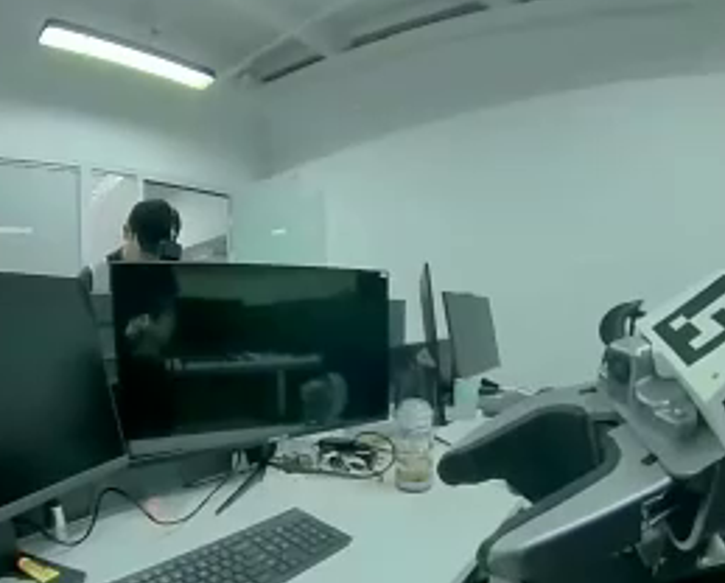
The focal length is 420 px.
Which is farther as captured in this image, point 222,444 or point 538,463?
point 222,444

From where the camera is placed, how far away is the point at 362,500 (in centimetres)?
72.9

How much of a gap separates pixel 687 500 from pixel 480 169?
3.020 m

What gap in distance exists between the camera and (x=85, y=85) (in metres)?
2.850

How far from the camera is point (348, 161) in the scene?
139.74 inches

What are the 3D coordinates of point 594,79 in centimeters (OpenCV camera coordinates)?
(151.4, -144.0, 263.6)

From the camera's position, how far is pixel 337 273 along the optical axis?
3.062 ft

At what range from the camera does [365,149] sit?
3.471 m

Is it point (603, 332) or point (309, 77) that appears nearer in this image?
point (603, 332)

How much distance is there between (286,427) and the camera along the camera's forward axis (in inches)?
32.99

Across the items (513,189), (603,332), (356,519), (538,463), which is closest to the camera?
(538,463)

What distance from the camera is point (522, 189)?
9.149ft

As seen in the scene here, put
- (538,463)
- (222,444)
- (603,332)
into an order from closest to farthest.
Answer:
(538,463) < (222,444) < (603,332)

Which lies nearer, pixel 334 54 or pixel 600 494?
pixel 600 494

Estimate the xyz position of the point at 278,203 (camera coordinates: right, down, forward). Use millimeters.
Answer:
(-743, -813, 3848)

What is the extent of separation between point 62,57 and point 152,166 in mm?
1115

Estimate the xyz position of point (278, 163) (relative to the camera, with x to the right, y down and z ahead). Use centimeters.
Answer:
(-76.1, -121.0, 397.2)

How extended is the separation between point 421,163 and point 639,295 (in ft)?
5.679

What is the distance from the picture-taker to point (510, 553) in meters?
0.160

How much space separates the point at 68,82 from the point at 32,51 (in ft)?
1.192

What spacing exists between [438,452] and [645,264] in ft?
6.837

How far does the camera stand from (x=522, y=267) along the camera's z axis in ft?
8.940
